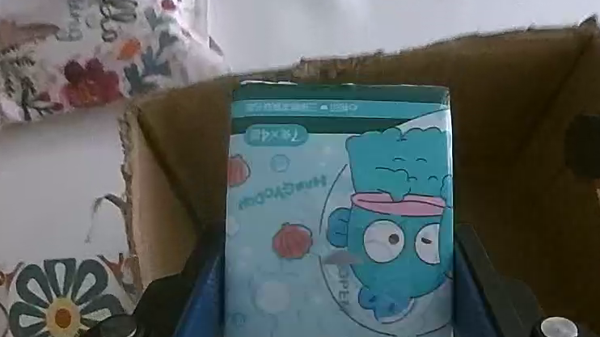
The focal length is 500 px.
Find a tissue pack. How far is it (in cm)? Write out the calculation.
Pixel: (340, 225)
Edges: (227, 237), (452, 240)
Size in pixels = sqrt((452 - 227)^2 + (240 - 237)^2) = 225 px
Physical size: about 4.8 cm
Distance from the camera = focal length * physical size / size in pixels = 500 * 4.8 / 225 = 10.7 cm
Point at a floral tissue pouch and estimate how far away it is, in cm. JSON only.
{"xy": [124, 28], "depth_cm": 32.9}
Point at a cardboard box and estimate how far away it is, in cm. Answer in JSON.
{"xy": [520, 86], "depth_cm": 25.3}
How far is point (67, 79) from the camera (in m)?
0.321
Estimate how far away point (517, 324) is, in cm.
7.8
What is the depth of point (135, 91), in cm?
33.5
